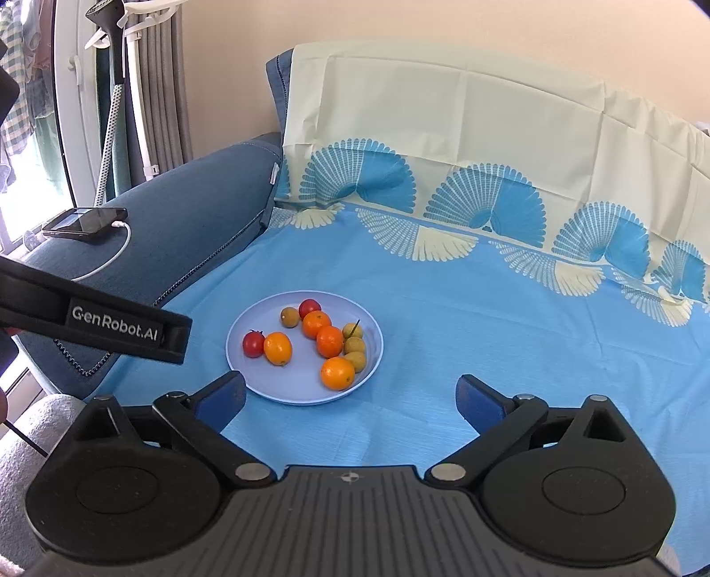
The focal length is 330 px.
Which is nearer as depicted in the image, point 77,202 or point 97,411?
point 97,411

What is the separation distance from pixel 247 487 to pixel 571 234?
0.756 meters

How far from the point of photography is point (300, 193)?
707 mm

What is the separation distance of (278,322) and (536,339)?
377 millimetres

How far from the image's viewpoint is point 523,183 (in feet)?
1.956

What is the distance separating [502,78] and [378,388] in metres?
0.629

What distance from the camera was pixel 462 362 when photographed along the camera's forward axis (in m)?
0.408

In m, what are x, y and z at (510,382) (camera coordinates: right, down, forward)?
(0.201, 0.107, 0.378)

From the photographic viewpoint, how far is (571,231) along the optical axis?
0.596 meters

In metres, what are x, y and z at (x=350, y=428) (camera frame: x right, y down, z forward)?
(-0.002, 0.135, 0.328)

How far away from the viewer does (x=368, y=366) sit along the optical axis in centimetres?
38.9

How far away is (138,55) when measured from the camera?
1.770 ft

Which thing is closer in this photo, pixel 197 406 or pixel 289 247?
pixel 197 406

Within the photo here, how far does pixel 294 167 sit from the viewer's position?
2.247ft

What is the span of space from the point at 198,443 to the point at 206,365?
0.345m

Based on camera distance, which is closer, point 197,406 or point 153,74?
point 197,406

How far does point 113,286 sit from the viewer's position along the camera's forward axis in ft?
1.114
